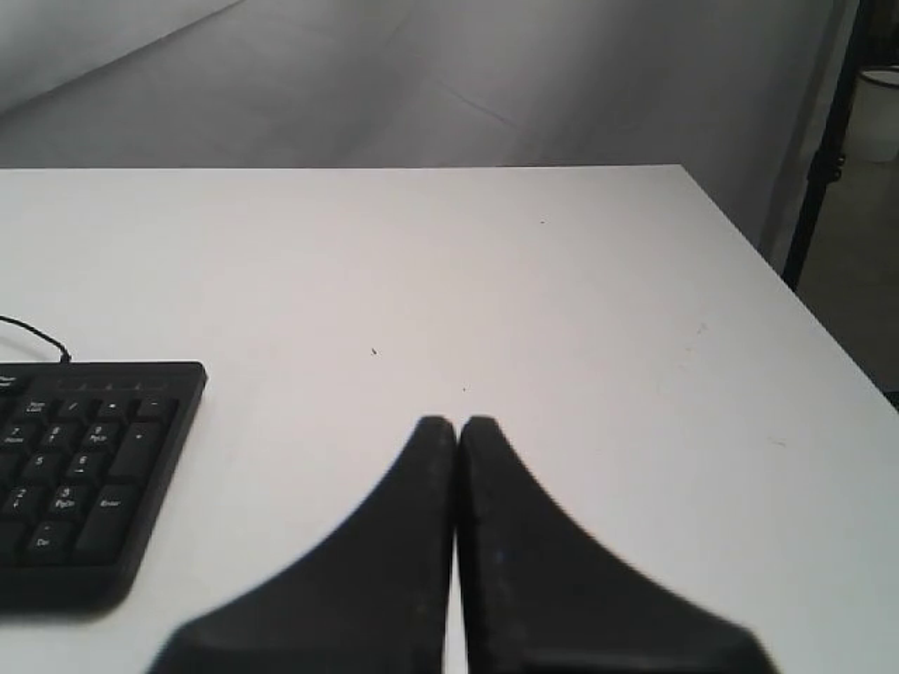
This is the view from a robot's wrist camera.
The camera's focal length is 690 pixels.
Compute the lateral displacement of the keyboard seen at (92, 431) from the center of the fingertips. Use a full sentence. To line the gripper up with the keyboard seen at (92, 431), it needs to move 6.8in left.
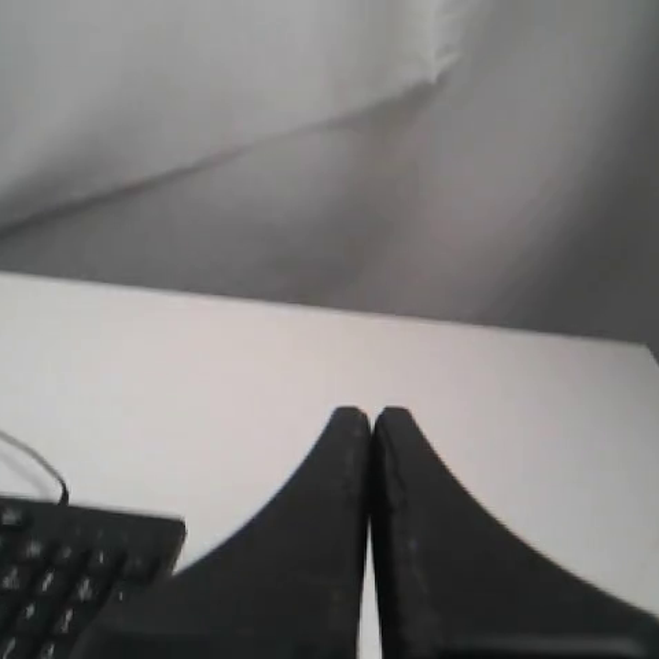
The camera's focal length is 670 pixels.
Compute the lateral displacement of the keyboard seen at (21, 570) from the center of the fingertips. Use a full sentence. To line the gripper up with the keyboard seen at (21, 570), it needs to move 7.1in left.
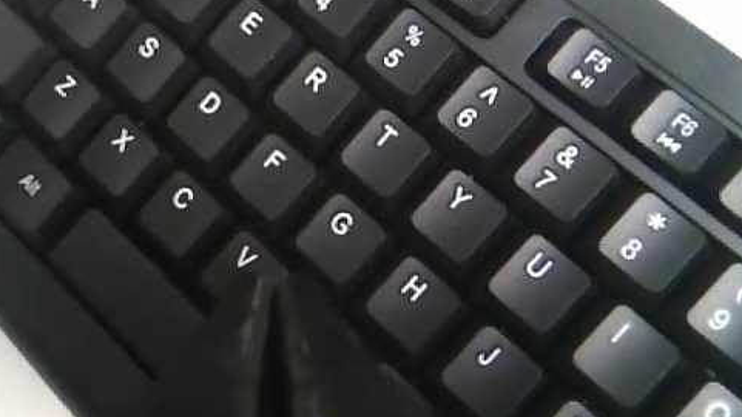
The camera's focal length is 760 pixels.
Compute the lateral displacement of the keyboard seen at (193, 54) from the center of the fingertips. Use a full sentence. To line the gripper up with the keyboard seen at (193, 54), it needs to move 0.6in left.
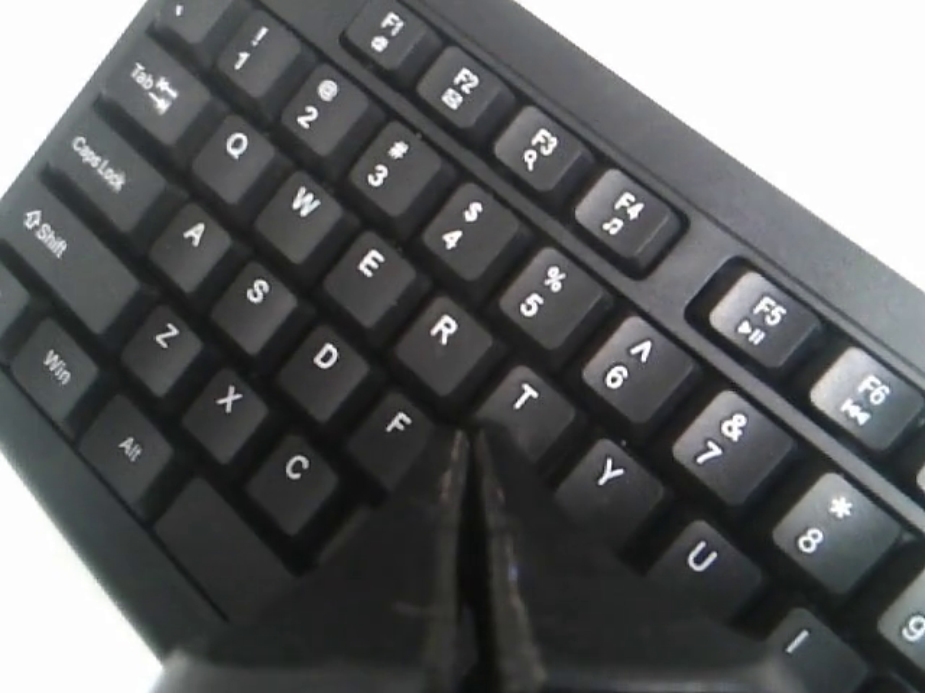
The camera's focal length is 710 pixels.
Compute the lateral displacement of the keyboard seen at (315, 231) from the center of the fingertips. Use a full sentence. To line the gripper up with the keyboard seen at (315, 231), it needs to move 1.2in left.
